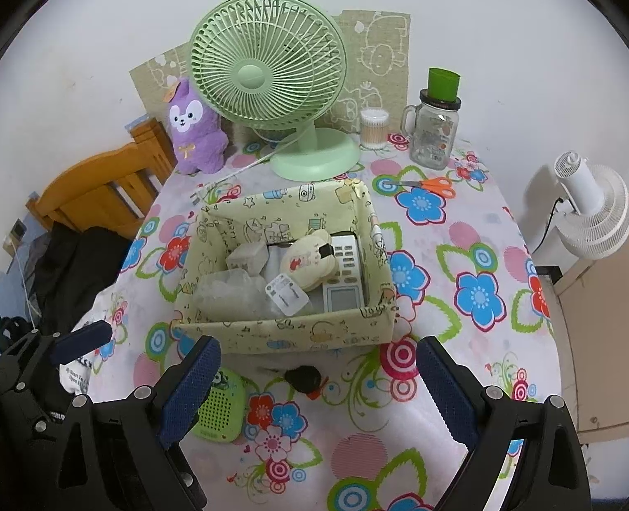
<question>Taking the spot at pixel (363, 319) as the closer one, how much farther is the spot at pixel (468, 284)? (in mm) Tell me briefly.</question>
<answer>Around 100mm, I think.</answer>
<question>quick q: the spot at pixel (415, 450) farther from cam than the spot at pixel (487, 129)? Yes or no?</question>
<answer>No.</answer>
<question>Is the spot at pixel (360, 359) farther from the camera than the spot at pixel (462, 189), or is it the other way around? Tell me briefly.</question>
<answer>My answer is the spot at pixel (462, 189).</answer>
<question>Depth reading at the spot at pixel (283, 331)? (in mm) Tell me briefly.</question>
<answer>It's 192mm away.</answer>
<question>What's the 3D distance the spot at pixel (462, 189) to the spot at pixel (415, 450)? (in mm) Tell me briefly.</question>
<answer>Around 402mm, point to point.</answer>
<question>How far apart are the spot at pixel (363, 319) and the spot at pixel (283, 331) in real space, point to point? (in mm) Tell me briefly.</question>
<answer>approx 63mm</answer>
